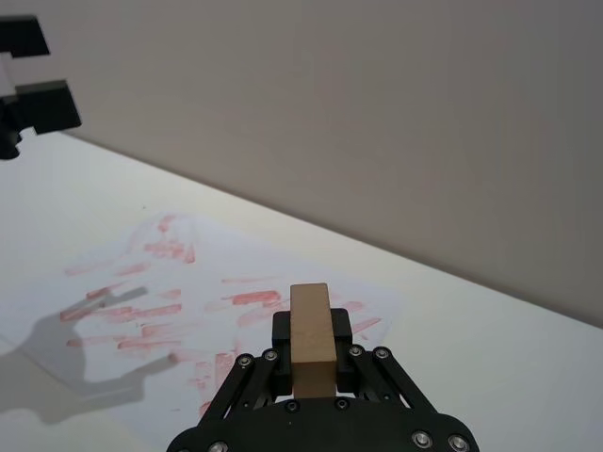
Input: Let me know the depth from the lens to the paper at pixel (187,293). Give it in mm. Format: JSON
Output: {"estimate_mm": 340}
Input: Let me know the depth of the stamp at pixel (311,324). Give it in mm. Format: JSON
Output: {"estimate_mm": 157}
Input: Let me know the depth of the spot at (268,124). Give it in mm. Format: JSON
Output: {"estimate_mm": 403}
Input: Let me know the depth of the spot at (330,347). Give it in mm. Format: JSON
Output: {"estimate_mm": 148}
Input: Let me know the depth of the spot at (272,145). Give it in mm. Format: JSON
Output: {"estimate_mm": 412}
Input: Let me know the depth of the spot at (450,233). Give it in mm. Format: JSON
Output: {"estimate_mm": 351}
